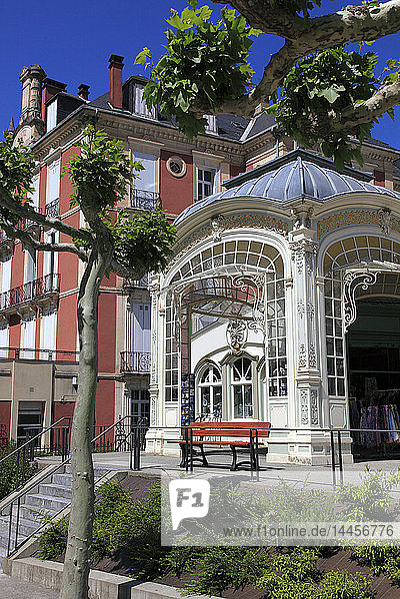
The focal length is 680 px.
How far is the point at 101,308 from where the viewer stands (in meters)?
26.3

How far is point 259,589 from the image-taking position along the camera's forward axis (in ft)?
22.0

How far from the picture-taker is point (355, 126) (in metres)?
6.30

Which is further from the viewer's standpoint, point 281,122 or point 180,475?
point 180,475

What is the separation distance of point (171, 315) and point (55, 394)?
9.83m

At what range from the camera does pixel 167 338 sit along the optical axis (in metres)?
16.8

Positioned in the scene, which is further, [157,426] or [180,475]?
[157,426]

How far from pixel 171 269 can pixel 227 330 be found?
303 centimetres

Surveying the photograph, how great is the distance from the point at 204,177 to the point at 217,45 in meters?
24.8

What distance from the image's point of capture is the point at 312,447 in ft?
42.3

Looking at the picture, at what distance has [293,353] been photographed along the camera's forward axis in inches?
535

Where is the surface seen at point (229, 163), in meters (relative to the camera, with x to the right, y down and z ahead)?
(1.36, -6.31, 31.56)

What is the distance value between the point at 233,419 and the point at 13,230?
1226 centimetres

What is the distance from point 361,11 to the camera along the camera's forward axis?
18.2 feet

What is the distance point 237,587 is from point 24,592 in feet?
10.3

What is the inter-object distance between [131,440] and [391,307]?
1013cm

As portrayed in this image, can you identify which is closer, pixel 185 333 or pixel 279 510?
pixel 279 510

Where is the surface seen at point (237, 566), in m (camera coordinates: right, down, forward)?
(0.38, 2.74, 7.00)

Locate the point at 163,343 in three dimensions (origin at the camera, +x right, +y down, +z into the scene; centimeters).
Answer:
(-90, 110, 1691)

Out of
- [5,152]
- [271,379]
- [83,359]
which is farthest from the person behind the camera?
[271,379]

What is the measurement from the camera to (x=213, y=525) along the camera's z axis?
8016mm

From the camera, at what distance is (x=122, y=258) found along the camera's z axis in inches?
354

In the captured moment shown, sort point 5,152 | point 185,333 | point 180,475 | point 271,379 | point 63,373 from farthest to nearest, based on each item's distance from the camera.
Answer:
point 63,373
point 185,333
point 271,379
point 180,475
point 5,152
